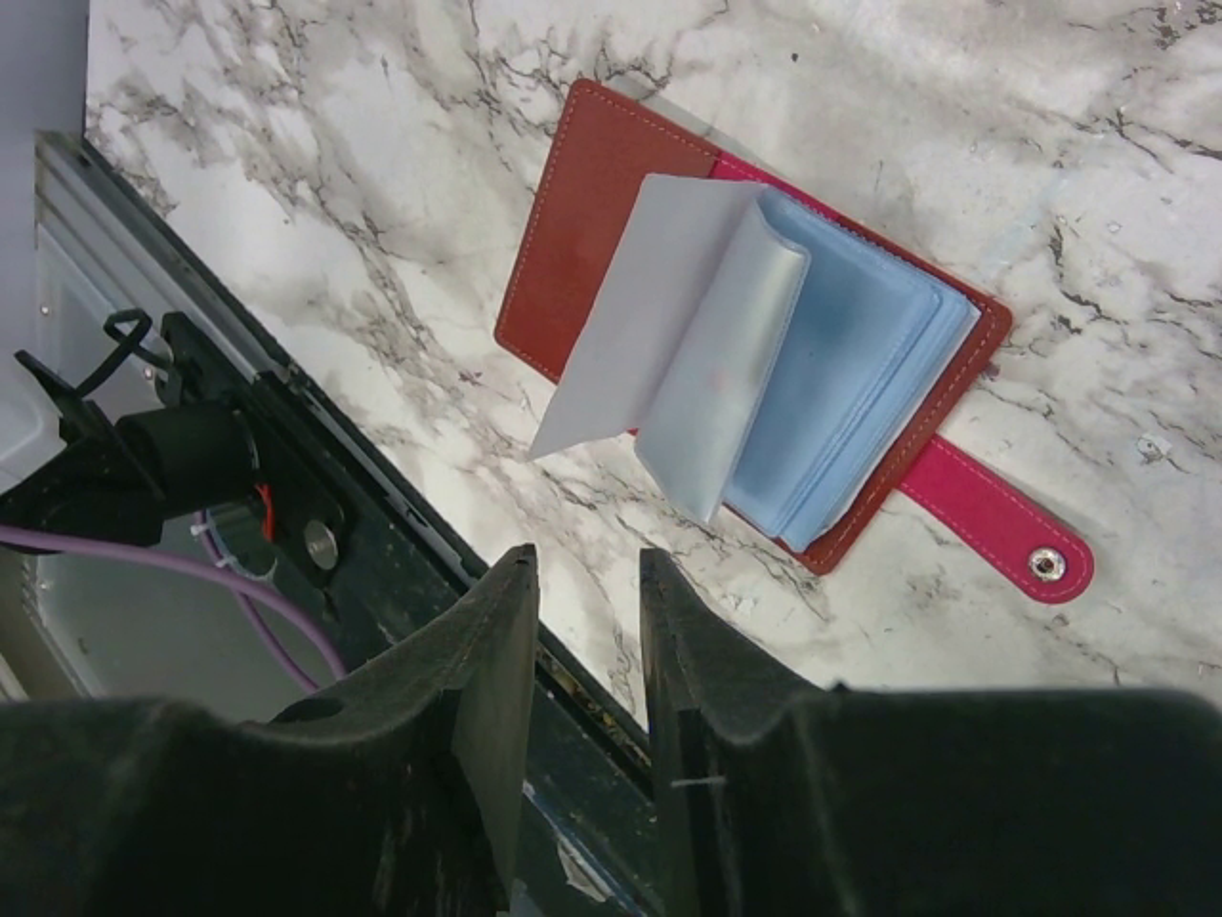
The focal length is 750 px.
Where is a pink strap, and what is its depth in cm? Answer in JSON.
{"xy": [995, 526], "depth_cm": 21.6}
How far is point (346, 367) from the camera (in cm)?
38.9
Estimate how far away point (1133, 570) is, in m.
0.204
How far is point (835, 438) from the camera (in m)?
0.233
